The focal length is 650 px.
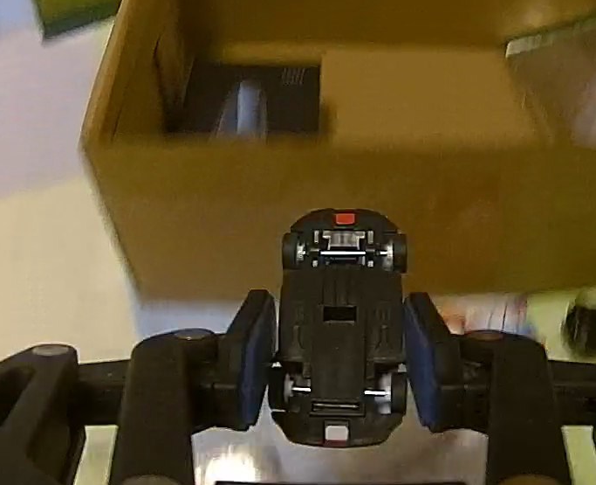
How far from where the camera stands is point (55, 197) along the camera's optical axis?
1.262 feet

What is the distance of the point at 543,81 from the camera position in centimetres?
41.5

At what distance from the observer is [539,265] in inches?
12.23

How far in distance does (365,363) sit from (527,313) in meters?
0.22

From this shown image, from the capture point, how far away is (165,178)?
249 mm

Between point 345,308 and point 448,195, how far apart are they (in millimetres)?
121

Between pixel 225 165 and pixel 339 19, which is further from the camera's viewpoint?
pixel 339 19

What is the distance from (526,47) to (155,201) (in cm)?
31.5

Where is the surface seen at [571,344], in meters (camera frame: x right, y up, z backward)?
(0.142, -0.057, -0.320)

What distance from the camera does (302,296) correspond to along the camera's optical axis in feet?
0.51

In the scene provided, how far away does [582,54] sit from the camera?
1.287ft

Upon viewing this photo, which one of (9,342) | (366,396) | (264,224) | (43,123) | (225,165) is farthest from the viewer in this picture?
(43,123)

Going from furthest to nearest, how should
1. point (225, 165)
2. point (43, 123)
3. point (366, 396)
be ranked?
point (43, 123)
point (225, 165)
point (366, 396)

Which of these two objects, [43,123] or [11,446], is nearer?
[11,446]

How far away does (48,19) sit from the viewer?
0.45 metres

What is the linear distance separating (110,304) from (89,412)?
0.26 metres

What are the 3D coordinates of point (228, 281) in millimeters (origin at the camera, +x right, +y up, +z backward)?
(-34, -20, -318)

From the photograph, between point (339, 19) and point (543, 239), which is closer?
point (543, 239)

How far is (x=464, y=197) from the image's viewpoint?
0.26m

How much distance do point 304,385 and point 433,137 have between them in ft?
0.97

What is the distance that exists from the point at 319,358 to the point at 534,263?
19.9cm

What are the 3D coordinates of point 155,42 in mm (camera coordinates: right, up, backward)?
(-78, 105, -332)

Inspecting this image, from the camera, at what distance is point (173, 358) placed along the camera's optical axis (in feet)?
0.32
